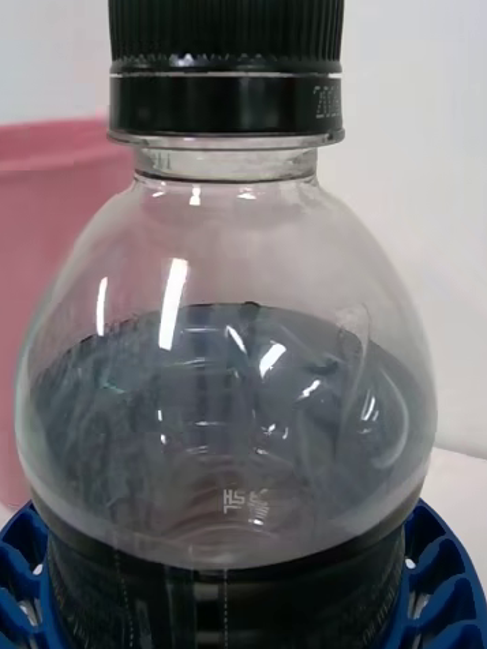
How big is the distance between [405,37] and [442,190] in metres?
0.085

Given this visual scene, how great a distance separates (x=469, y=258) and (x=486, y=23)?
0.410ft

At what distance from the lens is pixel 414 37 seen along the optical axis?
277mm

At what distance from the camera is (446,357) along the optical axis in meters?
0.355

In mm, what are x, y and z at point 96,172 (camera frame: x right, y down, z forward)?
(-68, -70, 242)

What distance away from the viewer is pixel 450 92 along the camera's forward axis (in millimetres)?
283

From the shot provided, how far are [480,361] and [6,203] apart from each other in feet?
0.957

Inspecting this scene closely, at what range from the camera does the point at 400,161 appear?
30.9 centimetres

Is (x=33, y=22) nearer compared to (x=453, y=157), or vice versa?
(x=453, y=157)

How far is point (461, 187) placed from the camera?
0.304 meters

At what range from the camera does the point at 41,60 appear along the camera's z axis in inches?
14.27

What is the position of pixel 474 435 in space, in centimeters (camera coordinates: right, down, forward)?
(15.7, 7.6, 37.3)

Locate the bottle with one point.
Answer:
[228, 411]

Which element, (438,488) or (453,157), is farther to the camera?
(438,488)

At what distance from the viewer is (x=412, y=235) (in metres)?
0.326

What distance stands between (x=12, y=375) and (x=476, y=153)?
0.278 meters

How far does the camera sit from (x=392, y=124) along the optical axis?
301mm
